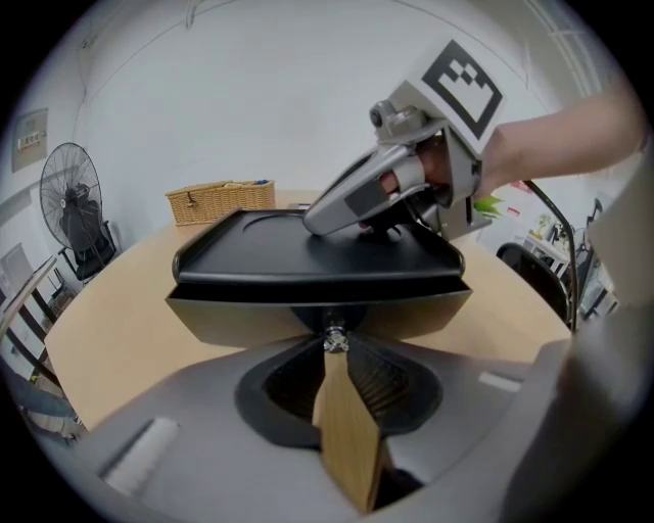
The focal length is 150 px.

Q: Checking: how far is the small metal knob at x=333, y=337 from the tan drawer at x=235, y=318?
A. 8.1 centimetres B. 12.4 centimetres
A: A
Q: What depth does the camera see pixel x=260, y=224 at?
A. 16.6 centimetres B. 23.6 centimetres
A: A
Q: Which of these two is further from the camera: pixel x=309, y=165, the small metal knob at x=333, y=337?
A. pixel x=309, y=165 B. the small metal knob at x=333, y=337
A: A
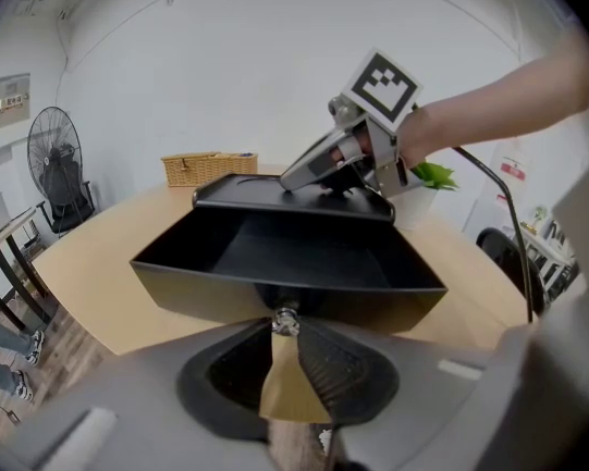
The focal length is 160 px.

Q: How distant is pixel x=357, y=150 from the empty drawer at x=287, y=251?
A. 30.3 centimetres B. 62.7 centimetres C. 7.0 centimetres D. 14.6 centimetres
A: D
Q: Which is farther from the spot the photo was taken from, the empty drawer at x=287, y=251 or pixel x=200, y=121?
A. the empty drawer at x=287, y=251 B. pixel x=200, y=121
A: B
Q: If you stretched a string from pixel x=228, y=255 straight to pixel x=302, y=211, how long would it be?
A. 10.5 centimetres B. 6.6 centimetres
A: A
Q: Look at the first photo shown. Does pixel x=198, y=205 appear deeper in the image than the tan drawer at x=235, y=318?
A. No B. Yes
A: B
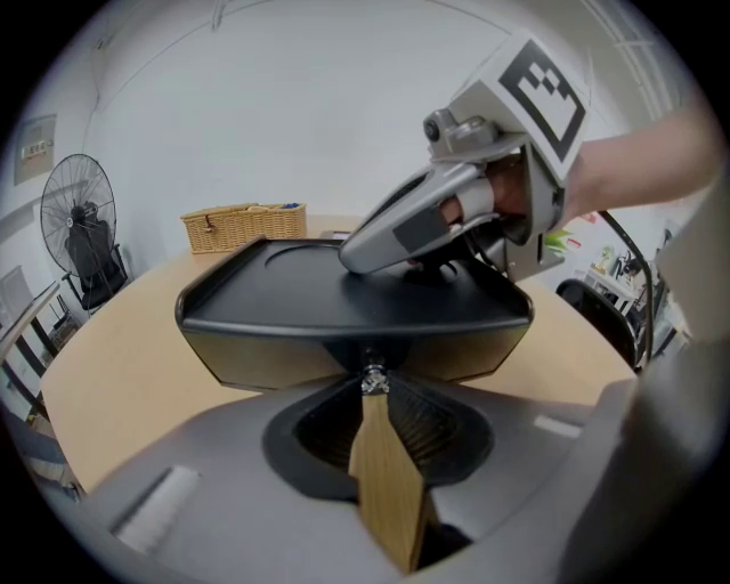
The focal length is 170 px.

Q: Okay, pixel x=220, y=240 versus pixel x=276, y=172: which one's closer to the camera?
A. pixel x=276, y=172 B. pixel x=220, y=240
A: B
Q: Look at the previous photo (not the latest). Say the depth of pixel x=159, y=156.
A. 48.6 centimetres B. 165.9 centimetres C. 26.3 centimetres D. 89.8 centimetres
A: D
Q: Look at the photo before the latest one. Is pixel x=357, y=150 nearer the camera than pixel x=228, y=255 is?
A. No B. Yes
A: B
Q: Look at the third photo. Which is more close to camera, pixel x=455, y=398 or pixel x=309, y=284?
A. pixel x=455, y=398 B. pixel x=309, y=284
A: A
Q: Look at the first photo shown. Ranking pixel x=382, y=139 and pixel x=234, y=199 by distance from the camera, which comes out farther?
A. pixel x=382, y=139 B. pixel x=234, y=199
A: B
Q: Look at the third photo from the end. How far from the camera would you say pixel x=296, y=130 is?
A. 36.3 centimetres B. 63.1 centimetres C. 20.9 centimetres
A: B
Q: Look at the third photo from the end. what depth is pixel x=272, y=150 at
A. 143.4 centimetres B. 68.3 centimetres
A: B
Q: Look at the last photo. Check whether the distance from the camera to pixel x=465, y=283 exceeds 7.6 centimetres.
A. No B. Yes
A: B
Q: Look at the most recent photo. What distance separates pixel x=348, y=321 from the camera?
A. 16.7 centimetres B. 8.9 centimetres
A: B
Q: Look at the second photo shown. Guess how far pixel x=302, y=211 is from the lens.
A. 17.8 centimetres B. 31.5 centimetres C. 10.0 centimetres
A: A
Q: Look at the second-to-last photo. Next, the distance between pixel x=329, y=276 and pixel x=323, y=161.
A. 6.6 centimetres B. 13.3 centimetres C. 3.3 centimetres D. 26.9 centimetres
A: B
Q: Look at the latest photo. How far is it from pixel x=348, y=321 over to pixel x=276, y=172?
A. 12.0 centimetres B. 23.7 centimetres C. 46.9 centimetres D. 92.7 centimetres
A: D
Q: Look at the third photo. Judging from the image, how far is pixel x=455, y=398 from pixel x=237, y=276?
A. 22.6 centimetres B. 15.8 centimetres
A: B
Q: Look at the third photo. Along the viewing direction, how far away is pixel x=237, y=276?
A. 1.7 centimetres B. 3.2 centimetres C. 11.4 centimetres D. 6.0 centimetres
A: C
